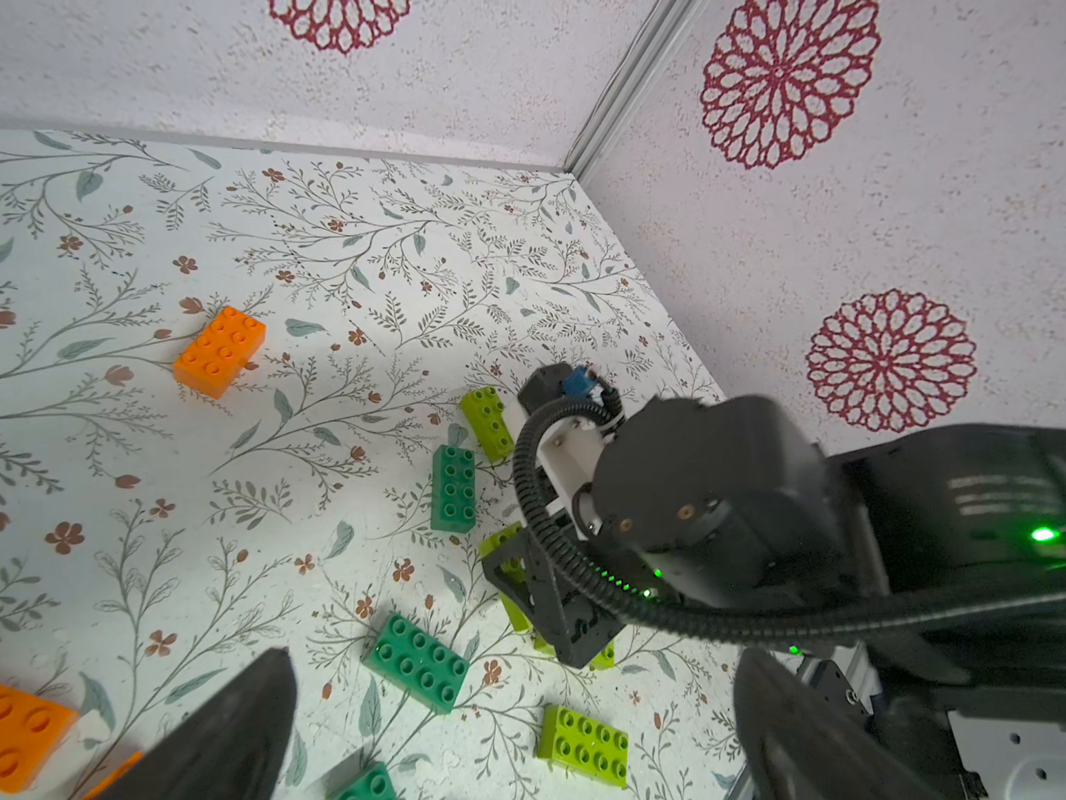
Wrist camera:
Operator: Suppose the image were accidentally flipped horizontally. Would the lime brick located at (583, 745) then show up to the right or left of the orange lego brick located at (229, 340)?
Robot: left
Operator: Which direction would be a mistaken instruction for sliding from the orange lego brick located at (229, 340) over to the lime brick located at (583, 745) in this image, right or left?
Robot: left
